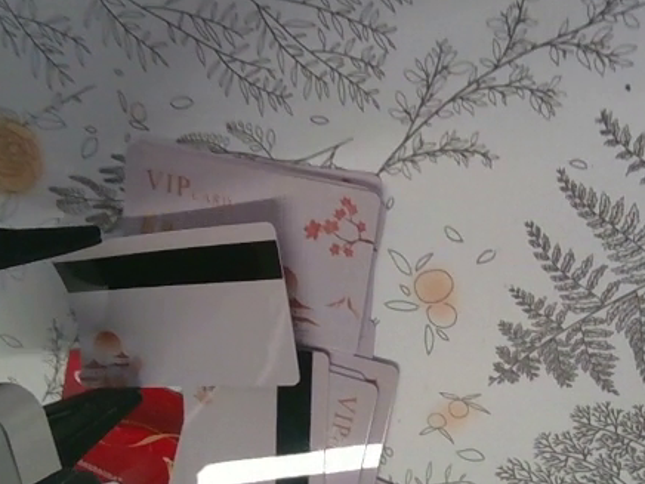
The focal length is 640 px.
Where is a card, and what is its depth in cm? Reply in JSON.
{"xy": [178, 296], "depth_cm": 22.1}
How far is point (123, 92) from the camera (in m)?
0.209
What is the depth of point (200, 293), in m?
0.218
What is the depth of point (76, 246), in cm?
19.9
